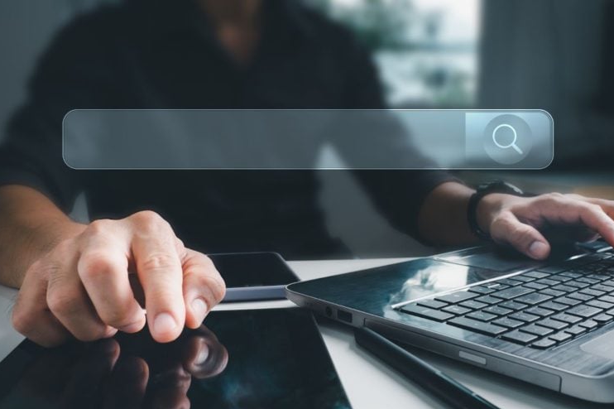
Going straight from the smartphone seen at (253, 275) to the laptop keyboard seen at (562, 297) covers twenty-four centimetres.
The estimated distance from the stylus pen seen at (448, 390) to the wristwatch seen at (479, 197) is thirty-two centimetres.
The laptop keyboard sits forty-four centimetres from the camera.
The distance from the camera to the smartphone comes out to fifty-six centimetres.
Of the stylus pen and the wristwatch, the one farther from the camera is the wristwatch.
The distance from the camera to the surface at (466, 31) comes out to sixty centimetres.
